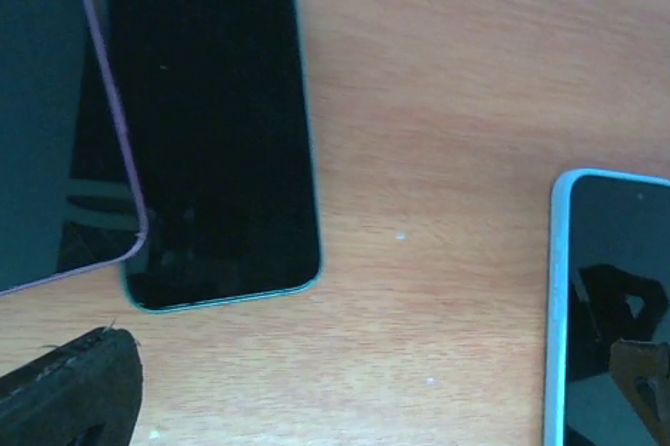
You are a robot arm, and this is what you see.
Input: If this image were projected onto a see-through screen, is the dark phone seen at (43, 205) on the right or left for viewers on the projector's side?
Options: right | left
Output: left
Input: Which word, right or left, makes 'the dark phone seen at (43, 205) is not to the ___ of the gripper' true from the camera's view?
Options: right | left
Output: right
